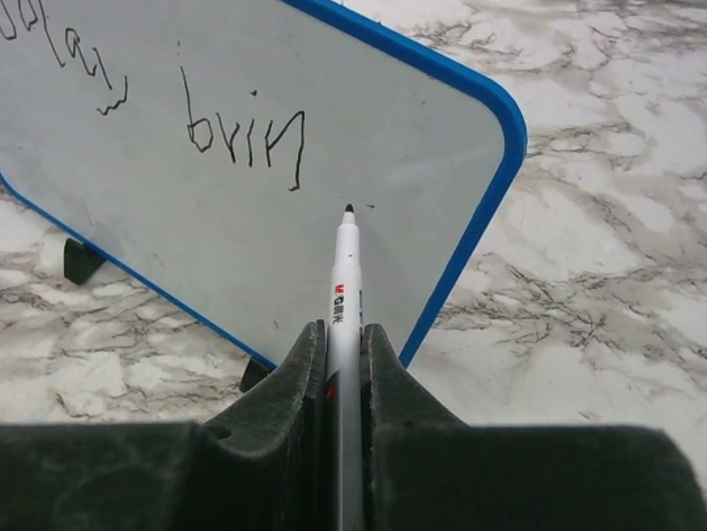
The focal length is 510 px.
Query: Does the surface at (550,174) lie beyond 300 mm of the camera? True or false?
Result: True.
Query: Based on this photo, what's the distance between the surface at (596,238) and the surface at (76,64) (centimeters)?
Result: Roughly 35.6 cm.
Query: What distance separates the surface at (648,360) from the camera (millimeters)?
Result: Roughly 343 mm.
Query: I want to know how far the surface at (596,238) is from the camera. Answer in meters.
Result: Roughly 0.388 m.
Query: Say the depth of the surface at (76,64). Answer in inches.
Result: Roughly 9.4 in.
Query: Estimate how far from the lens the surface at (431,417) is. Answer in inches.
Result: Roughly 3.2 in.
